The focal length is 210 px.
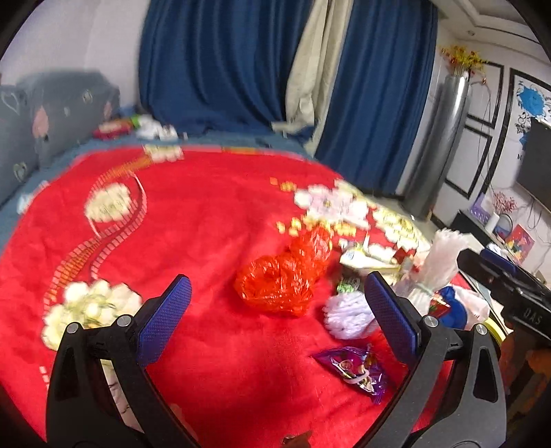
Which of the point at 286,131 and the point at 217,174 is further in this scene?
the point at 286,131

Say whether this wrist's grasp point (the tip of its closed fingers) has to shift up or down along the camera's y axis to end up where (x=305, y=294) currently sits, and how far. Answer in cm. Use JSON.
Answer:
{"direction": "down", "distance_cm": 3.2}

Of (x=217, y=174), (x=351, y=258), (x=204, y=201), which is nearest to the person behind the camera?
(x=351, y=258)

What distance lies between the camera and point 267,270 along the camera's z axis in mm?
182

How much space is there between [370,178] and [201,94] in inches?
70.88

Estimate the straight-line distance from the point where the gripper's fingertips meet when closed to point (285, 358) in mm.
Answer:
92

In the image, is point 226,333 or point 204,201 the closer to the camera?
point 226,333

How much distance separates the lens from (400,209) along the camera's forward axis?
2.172 metres

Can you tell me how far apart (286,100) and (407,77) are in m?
1.367

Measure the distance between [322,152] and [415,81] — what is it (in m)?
1.345

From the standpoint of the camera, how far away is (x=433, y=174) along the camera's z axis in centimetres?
182.5

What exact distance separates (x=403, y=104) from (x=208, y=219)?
227.3 centimetres

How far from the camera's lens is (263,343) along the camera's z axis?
0.552 feet

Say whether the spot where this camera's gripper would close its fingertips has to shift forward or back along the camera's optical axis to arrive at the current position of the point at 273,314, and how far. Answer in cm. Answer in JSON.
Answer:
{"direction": "forward", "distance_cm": 6.4}

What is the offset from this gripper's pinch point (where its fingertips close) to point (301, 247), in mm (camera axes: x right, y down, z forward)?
(31, -2, 114)

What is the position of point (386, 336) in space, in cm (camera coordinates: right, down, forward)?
(5.1, 5.3, 7.7)

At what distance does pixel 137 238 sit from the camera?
9.42 inches

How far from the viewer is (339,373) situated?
5.68 inches

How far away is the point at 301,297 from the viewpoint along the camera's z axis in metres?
0.177

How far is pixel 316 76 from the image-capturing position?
1348mm

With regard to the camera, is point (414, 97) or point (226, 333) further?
point (414, 97)

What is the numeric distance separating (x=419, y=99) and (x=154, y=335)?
2.501m

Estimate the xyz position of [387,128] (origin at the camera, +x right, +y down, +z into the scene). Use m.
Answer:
(1.116, -0.913, 1.765)

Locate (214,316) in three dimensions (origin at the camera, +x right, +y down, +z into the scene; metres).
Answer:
(-0.059, 0.092, 0.182)

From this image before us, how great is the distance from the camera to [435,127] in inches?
66.60

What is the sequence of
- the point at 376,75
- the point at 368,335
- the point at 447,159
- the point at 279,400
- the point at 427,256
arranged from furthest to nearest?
the point at 447,159, the point at 376,75, the point at 427,256, the point at 368,335, the point at 279,400

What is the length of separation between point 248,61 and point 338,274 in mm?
1604
